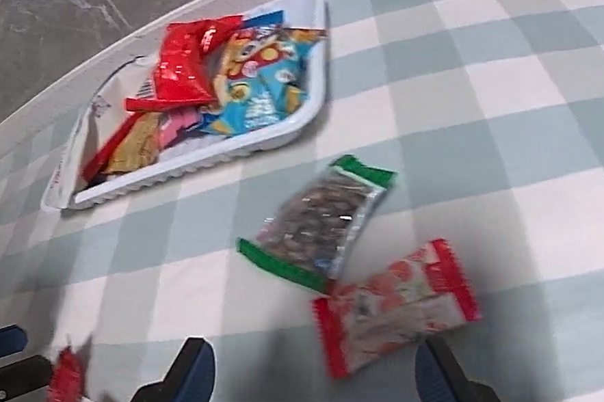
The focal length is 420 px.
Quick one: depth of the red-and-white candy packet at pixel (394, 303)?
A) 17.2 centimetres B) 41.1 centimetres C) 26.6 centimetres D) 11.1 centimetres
A)
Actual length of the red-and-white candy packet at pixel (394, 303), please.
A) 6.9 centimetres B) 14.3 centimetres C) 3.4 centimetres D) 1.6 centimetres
A)
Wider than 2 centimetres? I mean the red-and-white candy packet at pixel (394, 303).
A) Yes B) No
A)
